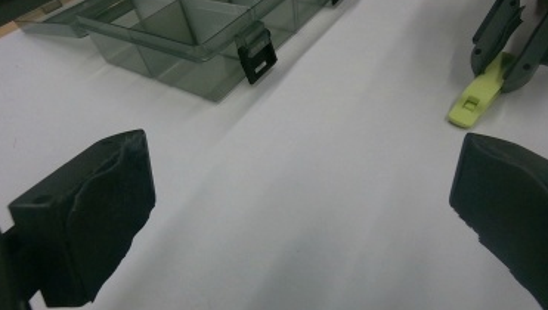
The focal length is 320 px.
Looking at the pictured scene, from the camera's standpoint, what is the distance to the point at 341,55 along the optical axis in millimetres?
224

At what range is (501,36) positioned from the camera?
0.171m

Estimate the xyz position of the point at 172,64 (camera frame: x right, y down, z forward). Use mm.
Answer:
(-65, -58, 204)

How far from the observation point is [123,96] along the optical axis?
0.228m

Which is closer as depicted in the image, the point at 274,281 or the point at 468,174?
the point at 468,174

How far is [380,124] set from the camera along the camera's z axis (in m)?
0.175

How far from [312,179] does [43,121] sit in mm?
192

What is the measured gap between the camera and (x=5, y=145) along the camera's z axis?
209mm

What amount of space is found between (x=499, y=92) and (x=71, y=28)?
0.969 feet

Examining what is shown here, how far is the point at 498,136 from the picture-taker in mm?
158

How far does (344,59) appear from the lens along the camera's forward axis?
8.67 inches

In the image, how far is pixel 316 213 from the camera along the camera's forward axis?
0.475 ft

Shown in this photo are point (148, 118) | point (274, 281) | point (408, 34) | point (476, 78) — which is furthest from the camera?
point (408, 34)

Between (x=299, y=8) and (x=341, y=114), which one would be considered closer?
(x=341, y=114)

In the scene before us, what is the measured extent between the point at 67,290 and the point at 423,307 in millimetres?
111

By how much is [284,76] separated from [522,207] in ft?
0.556

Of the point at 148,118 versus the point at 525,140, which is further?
the point at 148,118

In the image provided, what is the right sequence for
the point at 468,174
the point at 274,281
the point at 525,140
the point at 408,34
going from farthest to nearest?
the point at 408,34, the point at 525,140, the point at 274,281, the point at 468,174

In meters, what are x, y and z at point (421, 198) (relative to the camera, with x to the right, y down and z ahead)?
(0.066, 0.020, 0.142)

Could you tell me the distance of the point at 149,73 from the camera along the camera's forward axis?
0.229 m

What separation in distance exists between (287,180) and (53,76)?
22.5cm

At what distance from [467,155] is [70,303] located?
9.7 cm

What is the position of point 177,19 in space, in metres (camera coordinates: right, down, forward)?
(-0.069, -0.097, 0.231)
